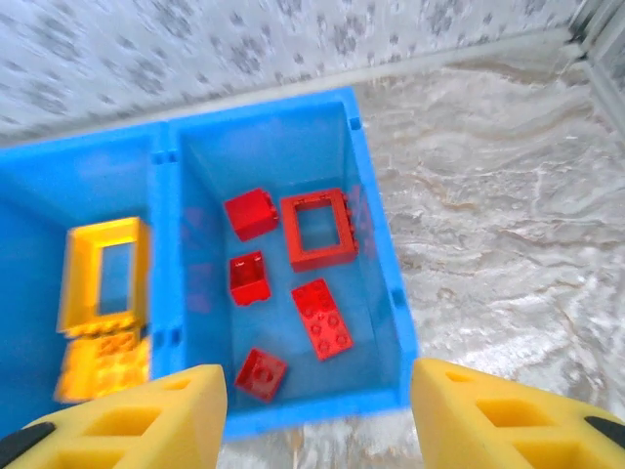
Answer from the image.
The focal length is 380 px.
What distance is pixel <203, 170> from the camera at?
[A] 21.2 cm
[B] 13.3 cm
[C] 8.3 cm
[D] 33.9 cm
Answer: D
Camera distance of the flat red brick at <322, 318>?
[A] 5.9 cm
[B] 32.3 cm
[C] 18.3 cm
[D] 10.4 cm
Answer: B
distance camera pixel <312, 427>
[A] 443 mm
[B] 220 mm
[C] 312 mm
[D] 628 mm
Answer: C
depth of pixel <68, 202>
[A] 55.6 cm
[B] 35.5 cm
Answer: B
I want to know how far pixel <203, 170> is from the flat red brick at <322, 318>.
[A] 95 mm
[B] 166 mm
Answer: B
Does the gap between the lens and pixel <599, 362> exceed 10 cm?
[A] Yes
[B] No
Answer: A
